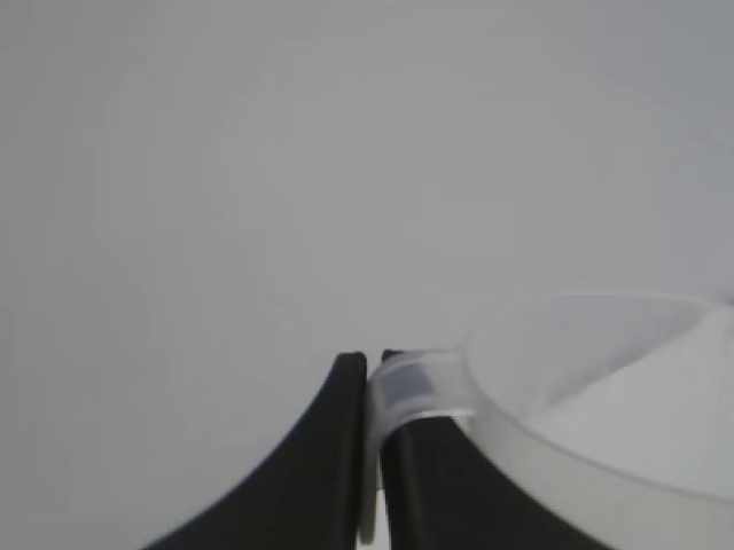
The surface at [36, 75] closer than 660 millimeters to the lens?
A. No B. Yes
B.

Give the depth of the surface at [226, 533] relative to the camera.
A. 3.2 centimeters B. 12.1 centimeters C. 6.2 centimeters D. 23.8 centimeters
C.

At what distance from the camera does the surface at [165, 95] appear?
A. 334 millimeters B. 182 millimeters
A.

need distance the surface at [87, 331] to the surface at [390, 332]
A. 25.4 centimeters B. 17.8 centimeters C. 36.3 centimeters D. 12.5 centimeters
B.

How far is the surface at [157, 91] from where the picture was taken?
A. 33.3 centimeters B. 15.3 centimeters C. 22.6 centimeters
A.

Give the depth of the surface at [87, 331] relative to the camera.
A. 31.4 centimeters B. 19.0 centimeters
A.

